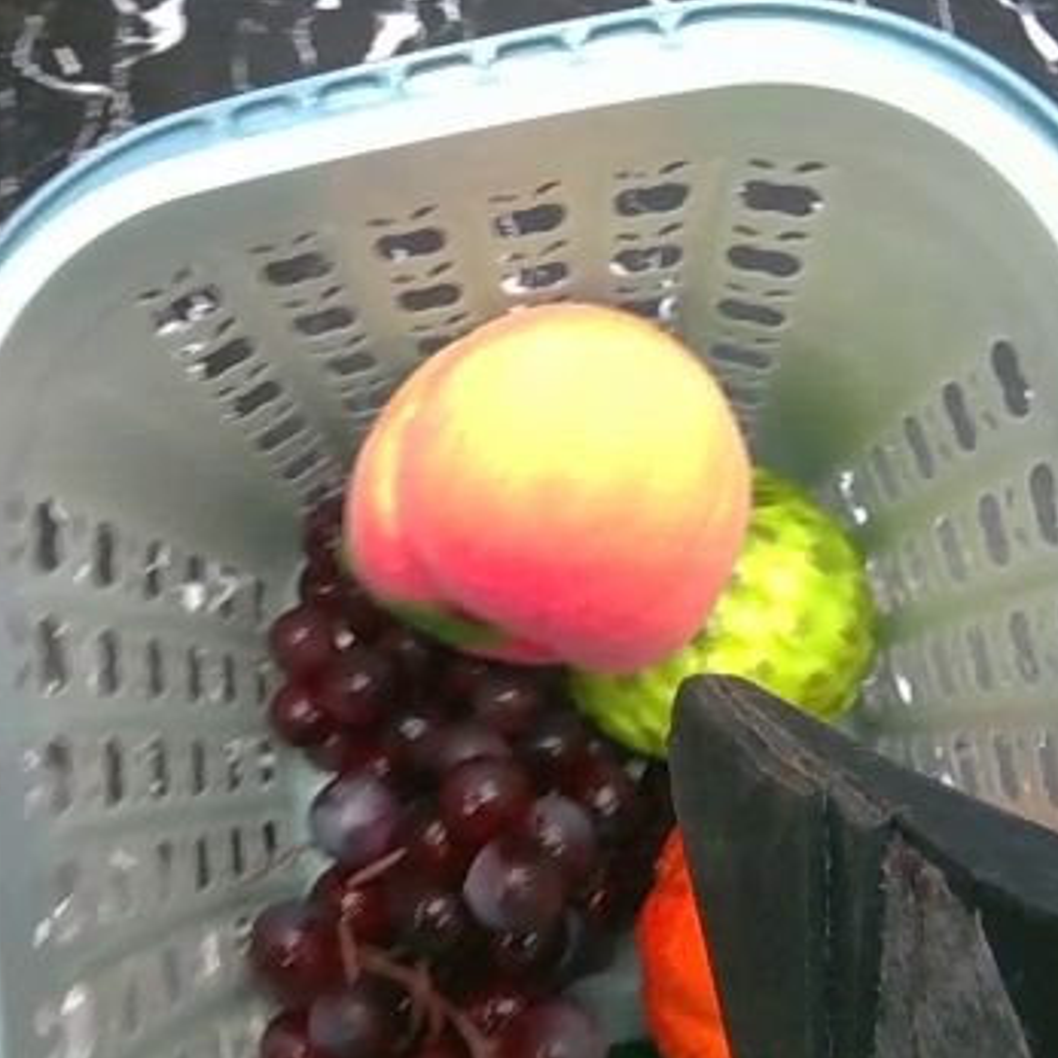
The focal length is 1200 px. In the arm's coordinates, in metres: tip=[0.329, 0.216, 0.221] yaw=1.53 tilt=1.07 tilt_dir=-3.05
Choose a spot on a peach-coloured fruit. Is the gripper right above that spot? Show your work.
Peach-coloured fruit: at (550, 486)
Going straight down, the gripper lands at: (473, 734)
Offset right in the picture ≈ 0.024 m
Offset up in the picture ≈ 0.040 m
Picture right, in the arm's axes = (cos(yaw), sin(yaw)) = (cos(1.53), sin(1.53)) = (0.041, 0.999)
Picture up, in the arm's axes = (-sin(yaw), cos(yaw)) = (-0.999, 0.041)
Move = offset right * picture right + offset up * picture up = 0.024 * (0.041, 0.999) + 0.040 * (-0.999, 0.041) = (-0.039, 0.026) m
Target = tip + move = (0.329, 0.216) + (-0.039, 0.026) = (0.290, 0.242) m
Length of the move = sqrt((-0.039)^2 + 0.026^2) = 0.047 m
Lined up (within 0.02 m)? 0.047 >= 0.02, so no
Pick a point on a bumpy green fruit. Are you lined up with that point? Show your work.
Bumpy green fruit: at (779, 620)
Going straight down, the gripper lands at: (473, 734)
Offset right in the picture ≈ 0.069 m
Offset up in the picture ≈ 0.023 m
Picture right, in the arm's axes = (cos(yaw), sin(yaw)) = (cos(1.53), sin(1.53)) = (0.041, 0.999)
Picture up, in the arm's axes = (-sin(yaw), cos(yaw)) = (-0.999, 0.041)
Move = offset right * picture right + offset up * picture up = 0.069 * (0.041, 0.999) + 0.023 * (-0.999, 0.041) = (-0.020, 0.070) m
Target = tip + move = (0.329, 0.216) + (-0.020, 0.070) = (0.309, 0.286) m
Length of the move = sqrt((-0.020)^2 + 0.070^2) = 0.073 m
Lined up (within 0.02 m)? 0.073 >= 0.02, so no
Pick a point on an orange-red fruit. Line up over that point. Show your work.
Orange-red fruit: at (690, 998)
Going straight down, the gripper lands at: (473, 734)
Offset right in the picture ≈ 0.046 m
Offset up in the picture ≈ -0.054 m
Picture right, in the arm's axes = (cos(yaw), sin(yaw)) = (cos(1.53), sin(1.53)) = (0.041, 0.999)
Picture up, in the arm's axes = (-sin(yaw), cos(yaw)) = (-0.999, 0.041)
Move = offset right * picture right + offset up * picture up = 0.046 * (0.041, 0.999) + (-0.054) * (-0.999, 0.041) = (0.056, 0.044) m
Target = tip + move = (0.329, 0.216) + (0.056, 0.044) = (0.385, 0.260) m
Length of the move = sqrt(0.056^2 + 0.044^2) = 0.071 m
Lined up before the move (within 0.02 m)? 0.071 >= 0.02, so no
